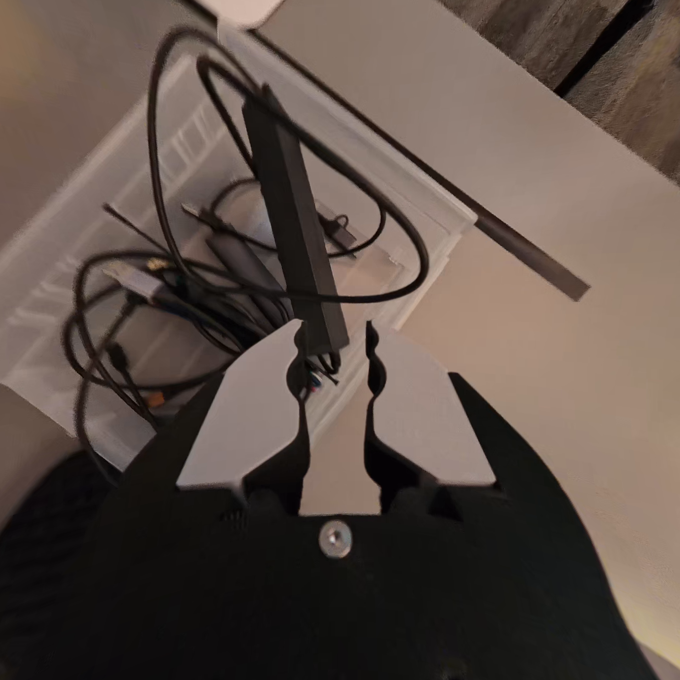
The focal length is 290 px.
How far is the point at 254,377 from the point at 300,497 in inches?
8.47

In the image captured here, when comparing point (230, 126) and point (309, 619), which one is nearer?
point (309, 619)

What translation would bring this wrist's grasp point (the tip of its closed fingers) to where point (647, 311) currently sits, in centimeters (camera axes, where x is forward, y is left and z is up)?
(15.7, -32.7, 2.4)

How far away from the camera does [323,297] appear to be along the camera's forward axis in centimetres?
17.7

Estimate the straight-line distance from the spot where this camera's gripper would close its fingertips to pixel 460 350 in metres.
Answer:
0.19

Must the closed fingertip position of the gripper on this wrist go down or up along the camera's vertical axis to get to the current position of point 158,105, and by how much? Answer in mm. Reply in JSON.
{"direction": "up", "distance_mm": 143}

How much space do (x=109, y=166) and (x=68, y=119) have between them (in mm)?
182

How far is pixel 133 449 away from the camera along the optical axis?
0.23 m

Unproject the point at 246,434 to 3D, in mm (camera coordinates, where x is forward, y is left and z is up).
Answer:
(74, 24, -25)

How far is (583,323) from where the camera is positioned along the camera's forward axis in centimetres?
29.6

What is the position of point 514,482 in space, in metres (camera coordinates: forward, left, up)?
(0.063, -0.039, -0.031)

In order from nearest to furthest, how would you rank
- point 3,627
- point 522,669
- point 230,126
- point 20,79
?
1. point 522,669
2. point 230,126
3. point 3,627
4. point 20,79

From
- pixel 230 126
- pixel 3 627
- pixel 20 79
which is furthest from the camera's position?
pixel 20 79

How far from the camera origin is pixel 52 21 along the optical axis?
0.28 m

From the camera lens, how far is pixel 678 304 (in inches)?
11.99

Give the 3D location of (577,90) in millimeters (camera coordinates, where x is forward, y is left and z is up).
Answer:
(1119, -930, 980)

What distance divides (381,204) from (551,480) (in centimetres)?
12.1

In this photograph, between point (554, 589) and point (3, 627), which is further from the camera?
point (3, 627)

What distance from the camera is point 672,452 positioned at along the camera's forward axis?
0.29 metres

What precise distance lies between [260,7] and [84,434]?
430 mm

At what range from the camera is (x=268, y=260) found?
0.917 ft

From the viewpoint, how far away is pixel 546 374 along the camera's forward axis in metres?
0.29

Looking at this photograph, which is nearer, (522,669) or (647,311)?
(522,669)

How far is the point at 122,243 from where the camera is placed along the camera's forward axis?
0.22 metres

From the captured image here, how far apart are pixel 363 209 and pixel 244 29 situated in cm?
22.4

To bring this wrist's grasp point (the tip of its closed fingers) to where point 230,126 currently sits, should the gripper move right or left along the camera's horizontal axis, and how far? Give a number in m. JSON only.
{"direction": "left", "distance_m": 0.061}

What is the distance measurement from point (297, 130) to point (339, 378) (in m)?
0.15
